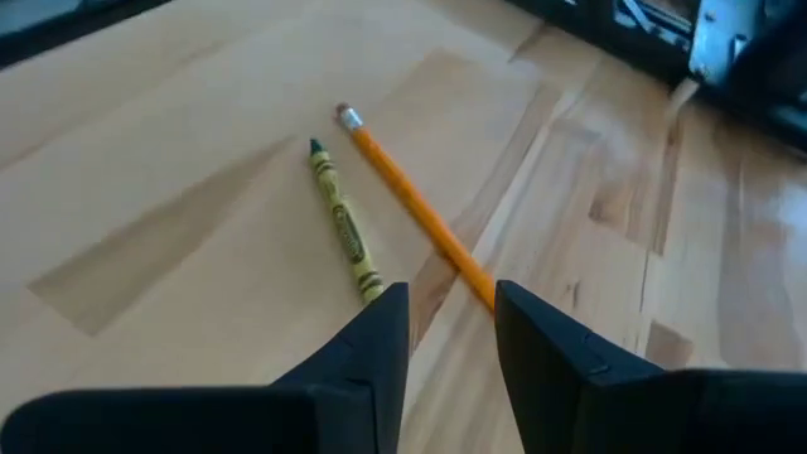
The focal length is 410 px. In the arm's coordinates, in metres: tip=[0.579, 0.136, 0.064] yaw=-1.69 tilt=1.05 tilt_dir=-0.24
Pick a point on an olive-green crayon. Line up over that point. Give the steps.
Olive-green crayon: pixel (343, 226)
Where the gripper would land: (405, 370)
Gap right in the image ≈ -0.030 m
Gap up in the image ≈ 0.058 m
Image right, in the arm's axes = (cos(yaw), sin(yaw)) = (cos(-1.69), sin(-1.69)) = (-0.119, -0.993)
Image up, in the arm's axes = (-sin(yaw), cos(yaw)) = (0.993, -0.119)
Move = gap right · image right + gap up · image up = -0.030 · (-0.119, -0.993) + 0.058 · (0.993, -0.119) = (0.061, 0.023) m
Goal = tip + move = (0.579, 0.136) + (0.061, 0.023) = (0.640, 0.159) m
Distance to move = √(0.061² + 0.023²) = 0.065 m
Lined up before moving (within 0.02 m)? 0.065 ≥ 0.02, so no
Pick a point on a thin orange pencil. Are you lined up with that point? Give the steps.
Thin orange pencil: pixel (423, 212)
Where the gripper would land: (405, 370)
Gap right in the image ≈ 0.005 m
Gap up in the image ≈ 0.072 m
Image right, in the arm's axes = (cos(yaw), sin(yaw)) = (cos(-1.69), sin(-1.69)) = (-0.119, -0.993)
Image up, in the arm's axes = (-sin(yaw), cos(yaw)) = (0.993, -0.119)
Move = gap right · image right + gap up · image up = 0.005 · (-0.119, -0.993) + 0.072 · (0.993, -0.119) = (0.071, -0.014) m
Goal = tip + move = (0.579, 0.136) + (0.071, -0.014) = (0.650, 0.122) m
Distance to move = √(0.071² + (-0.014)²) = 0.072 m
Lined up (within 0.02 m)? 0.072 ≥ 0.02, so no
